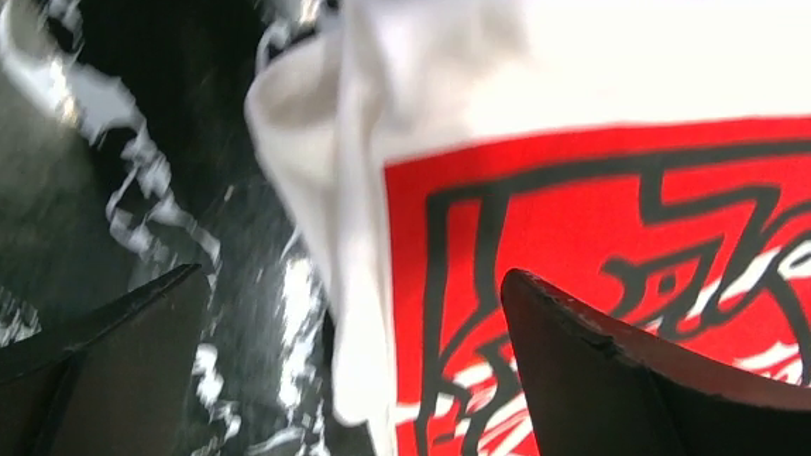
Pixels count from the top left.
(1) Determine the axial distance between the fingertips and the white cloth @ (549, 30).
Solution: Approximately 2.6 cm.
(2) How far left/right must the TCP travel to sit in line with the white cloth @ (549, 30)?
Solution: 4.3 cm to the right.
